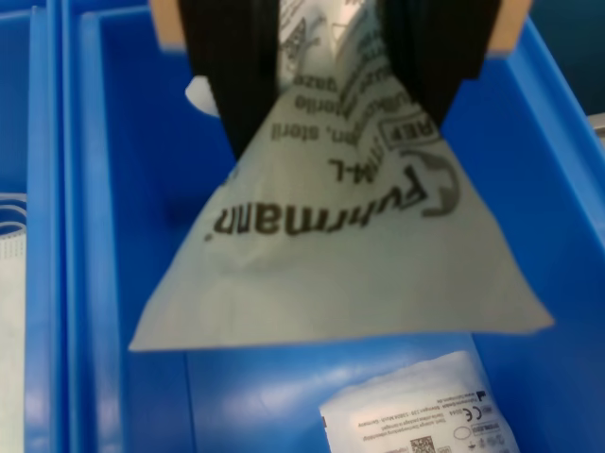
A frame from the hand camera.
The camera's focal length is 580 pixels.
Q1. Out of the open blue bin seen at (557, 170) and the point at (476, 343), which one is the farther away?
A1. The point at (476, 343).

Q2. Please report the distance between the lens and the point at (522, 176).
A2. 19.1 cm.

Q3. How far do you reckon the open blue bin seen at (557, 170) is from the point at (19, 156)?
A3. 22.1 cm.

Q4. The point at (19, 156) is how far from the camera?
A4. 26.3 cm.

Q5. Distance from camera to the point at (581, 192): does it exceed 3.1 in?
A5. Yep.

